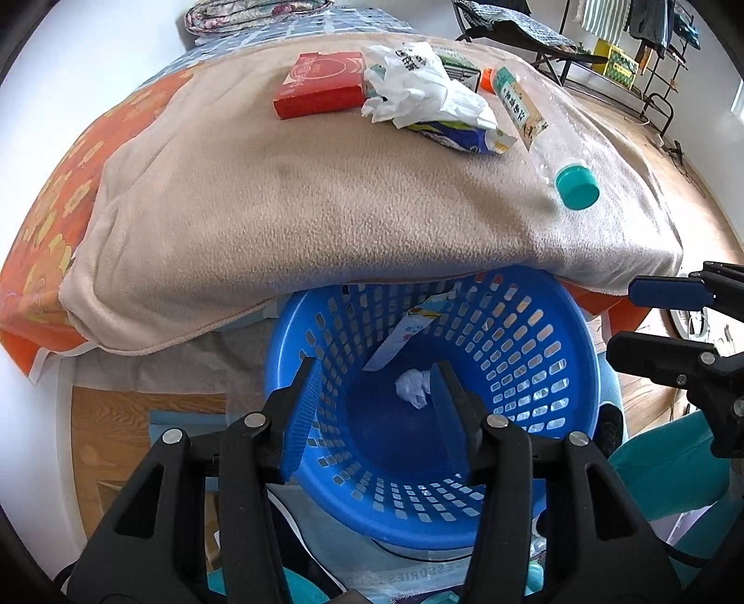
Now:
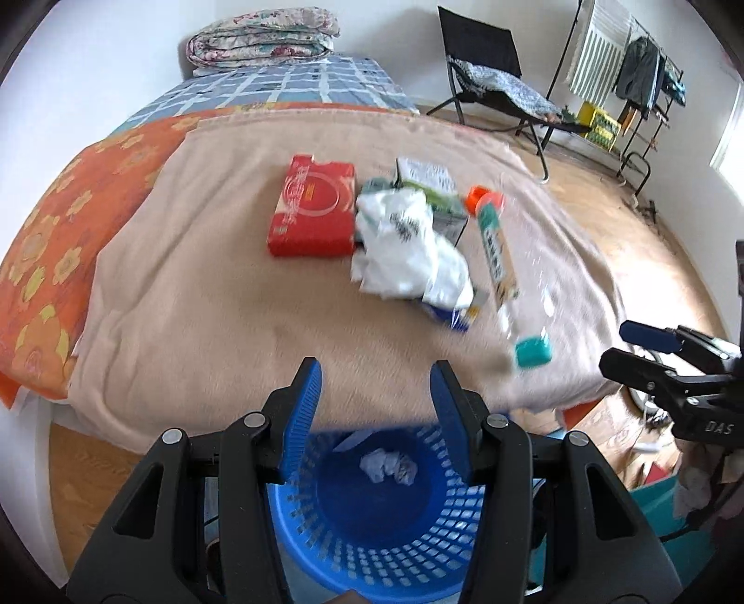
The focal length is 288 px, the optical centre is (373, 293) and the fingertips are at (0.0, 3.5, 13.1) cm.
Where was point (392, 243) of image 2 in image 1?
[401, 74]
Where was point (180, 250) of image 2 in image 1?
[185, 133]
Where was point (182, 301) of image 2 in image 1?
[182, 165]
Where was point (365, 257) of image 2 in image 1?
[376, 98]
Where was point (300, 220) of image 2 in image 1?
[307, 82]
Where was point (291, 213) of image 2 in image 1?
[299, 81]
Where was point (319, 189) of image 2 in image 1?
[326, 65]
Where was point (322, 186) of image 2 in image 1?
[329, 63]
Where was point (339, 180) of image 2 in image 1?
[346, 59]
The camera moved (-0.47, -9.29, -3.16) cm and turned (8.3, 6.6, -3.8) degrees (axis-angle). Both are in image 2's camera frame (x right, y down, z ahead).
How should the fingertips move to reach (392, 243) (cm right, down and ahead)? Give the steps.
Same point in image 1: (401, 74)
Lens distortion: too large to triangulate
Estimated depth: about 21.2 cm
Right of the camera = (x - centre x) * depth / focal length = (392 - 373) * 21.2 / 288 = 1.4 cm
Down from the camera = (y - centre y) * depth / focal length = (243 - 293) * 21.2 / 288 = -3.7 cm
Offset = (right, down, depth) - fingertips = (1.4, -3.7, 21.2) - (0.0, 3.5, 13.1) = (1.4, -7.2, 8.1) cm
Would closing now pinch that exact spot? no
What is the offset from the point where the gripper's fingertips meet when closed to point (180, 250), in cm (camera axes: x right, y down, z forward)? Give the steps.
Same point in image 1: (185, 133)
Lens distortion: too large to triangulate
Estimated depth: about 22.7 cm
Right of the camera: about -18.4 cm
Down from the camera: about -4.2 cm
Offset = (right, down, depth) - fingertips = (-18.4, -4.2, 22.7) - (0.0, 3.5, 13.1) = (-18.4, -7.7, 9.6) cm
Would closing now pinch that exact spot? no
